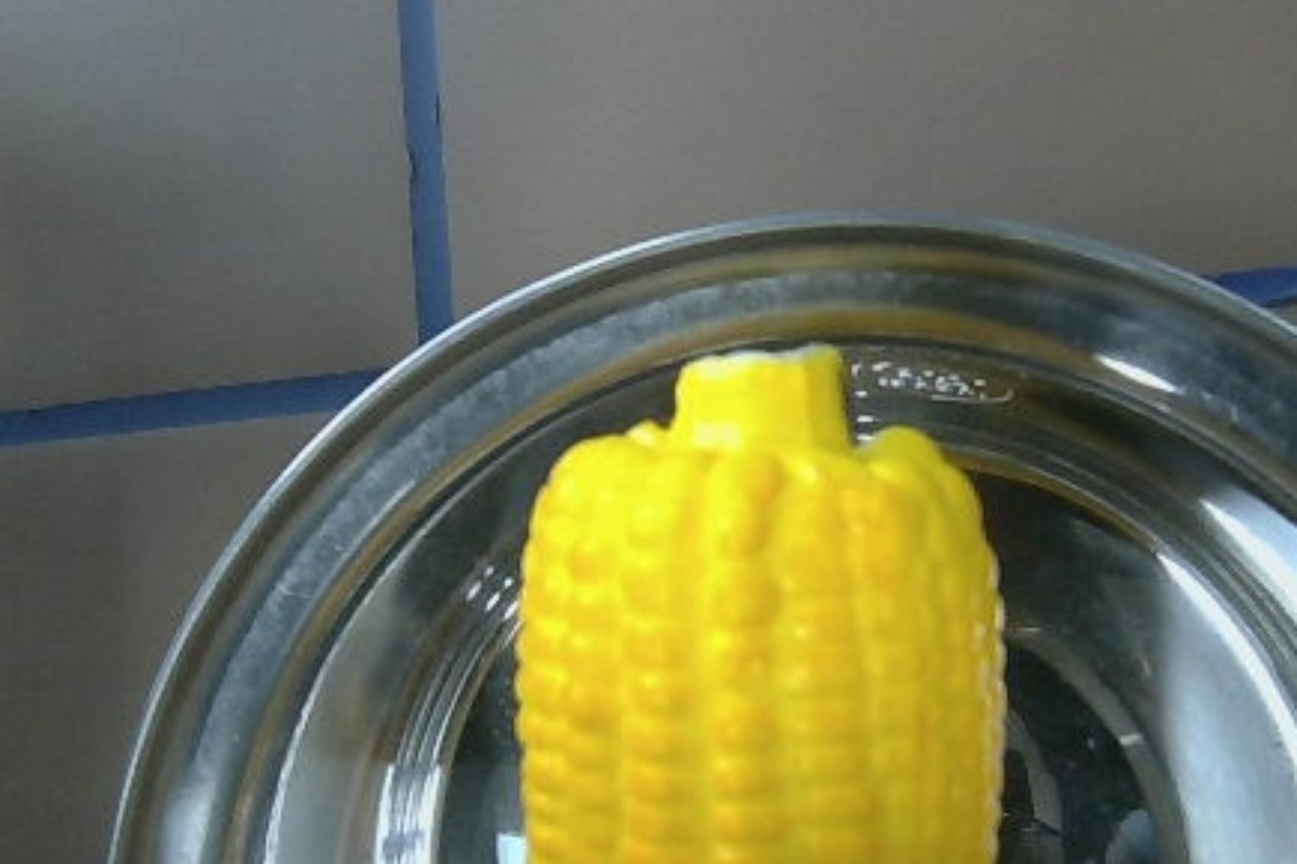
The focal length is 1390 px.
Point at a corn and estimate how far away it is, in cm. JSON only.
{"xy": [760, 656], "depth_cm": 12.5}
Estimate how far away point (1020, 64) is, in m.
0.341
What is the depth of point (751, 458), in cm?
12.9
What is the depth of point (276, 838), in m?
0.236
